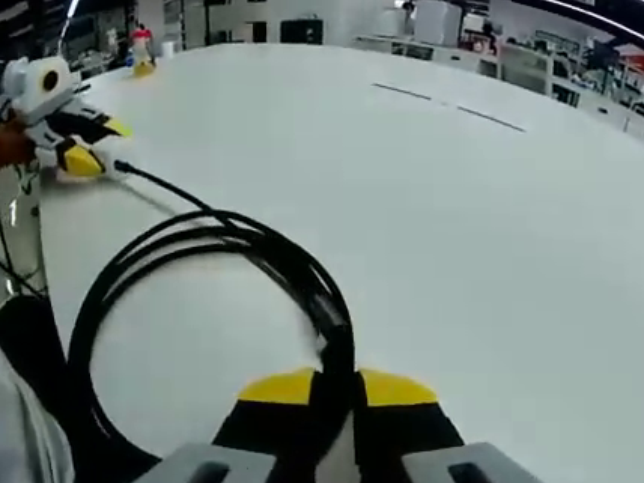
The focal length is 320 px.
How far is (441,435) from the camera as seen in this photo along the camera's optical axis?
0.212 ft

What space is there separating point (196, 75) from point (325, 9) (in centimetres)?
266.1

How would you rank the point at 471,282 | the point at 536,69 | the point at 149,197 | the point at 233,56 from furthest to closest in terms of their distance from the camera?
the point at 536,69, the point at 233,56, the point at 149,197, the point at 471,282

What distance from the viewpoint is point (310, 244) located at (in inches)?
7.59

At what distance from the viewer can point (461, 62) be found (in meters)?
2.010

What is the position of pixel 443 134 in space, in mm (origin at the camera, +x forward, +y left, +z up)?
(355, -148, 131)

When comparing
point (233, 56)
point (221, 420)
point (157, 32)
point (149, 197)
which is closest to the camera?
point (221, 420)

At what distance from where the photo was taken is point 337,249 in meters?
0.190

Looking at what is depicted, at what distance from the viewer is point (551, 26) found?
3766 mm

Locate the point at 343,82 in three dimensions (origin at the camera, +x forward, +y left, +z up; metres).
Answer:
(0.573, -0.041, 0.317)

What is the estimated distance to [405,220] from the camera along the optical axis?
8.40 inches

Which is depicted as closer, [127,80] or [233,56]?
[127,80]

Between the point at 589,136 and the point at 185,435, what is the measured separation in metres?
0.788

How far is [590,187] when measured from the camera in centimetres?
27.8

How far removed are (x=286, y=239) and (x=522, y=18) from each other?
6969 millimetres

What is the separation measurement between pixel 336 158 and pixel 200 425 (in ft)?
0.802

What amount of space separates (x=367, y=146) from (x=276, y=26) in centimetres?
362.5

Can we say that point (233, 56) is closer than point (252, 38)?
Yes

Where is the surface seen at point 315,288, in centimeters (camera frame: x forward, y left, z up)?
(16.0, 0.3, -2.4)

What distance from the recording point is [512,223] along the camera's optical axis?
214mm

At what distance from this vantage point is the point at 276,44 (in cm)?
134.2

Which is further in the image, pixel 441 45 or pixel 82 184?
pixel 441 45

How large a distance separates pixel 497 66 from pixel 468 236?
7.947 ft
